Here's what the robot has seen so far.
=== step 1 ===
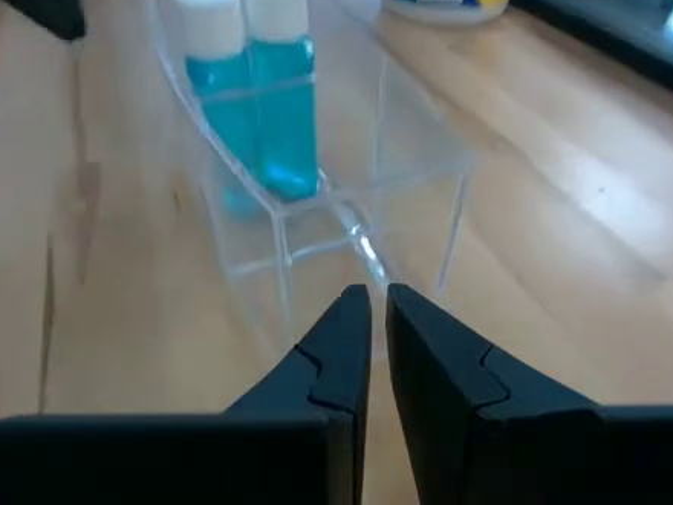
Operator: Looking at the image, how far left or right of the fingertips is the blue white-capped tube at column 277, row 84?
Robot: About 3.4cm left.
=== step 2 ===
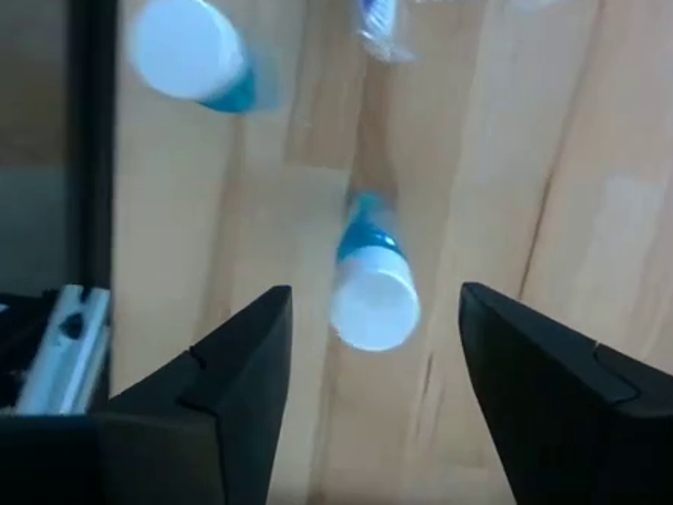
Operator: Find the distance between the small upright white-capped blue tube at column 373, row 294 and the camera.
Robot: Close to 12.5cm.
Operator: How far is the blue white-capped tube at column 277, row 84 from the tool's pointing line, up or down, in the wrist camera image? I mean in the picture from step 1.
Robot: 3.9cm up.
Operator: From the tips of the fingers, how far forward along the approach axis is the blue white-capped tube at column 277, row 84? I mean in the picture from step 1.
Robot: The blue white-capped tube at column 277, row 84: 10.3cm.
